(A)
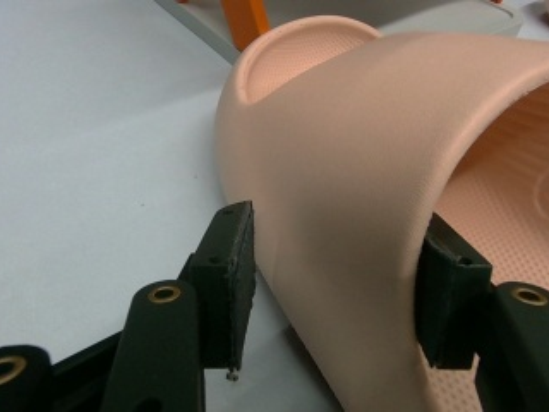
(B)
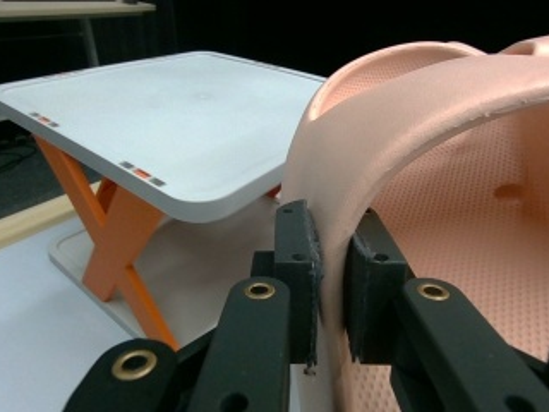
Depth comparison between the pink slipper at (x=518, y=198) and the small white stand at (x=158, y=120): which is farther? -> small white stand
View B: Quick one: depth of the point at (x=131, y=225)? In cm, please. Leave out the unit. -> 23.5
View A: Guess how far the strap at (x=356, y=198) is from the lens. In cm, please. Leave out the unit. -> 7.8
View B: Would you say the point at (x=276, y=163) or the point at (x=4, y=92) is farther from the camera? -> point at (x=4, y=92)
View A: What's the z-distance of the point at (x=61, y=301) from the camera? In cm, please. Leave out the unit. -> 12.9
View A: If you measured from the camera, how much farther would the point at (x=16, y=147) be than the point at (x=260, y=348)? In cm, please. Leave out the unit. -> 5.5
